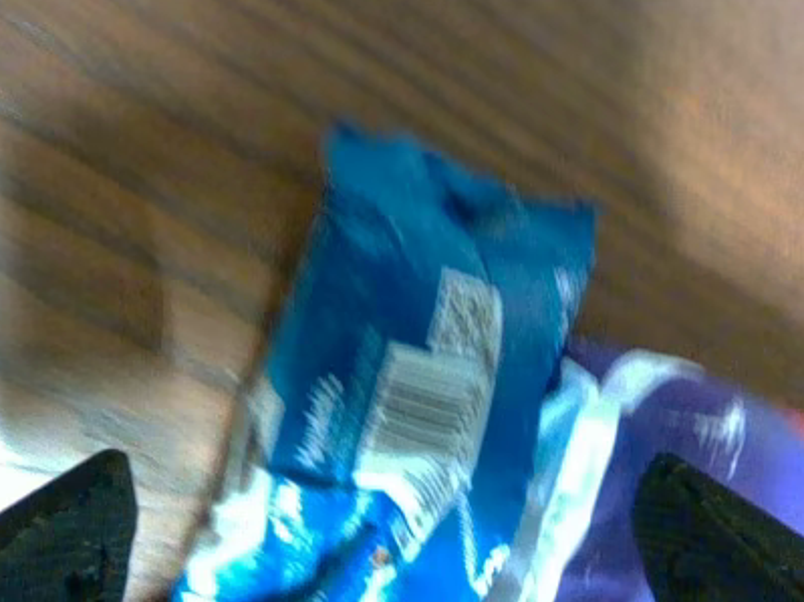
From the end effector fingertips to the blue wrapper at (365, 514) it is 0.014 meters.
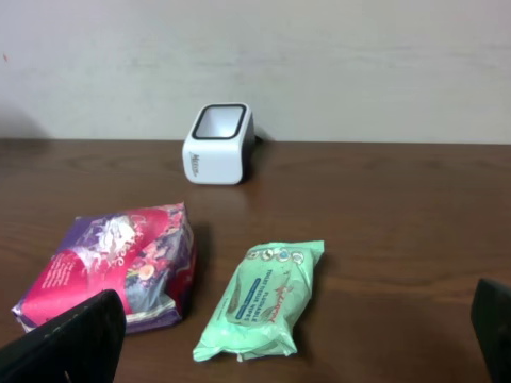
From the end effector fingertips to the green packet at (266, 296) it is 0.194 meters.
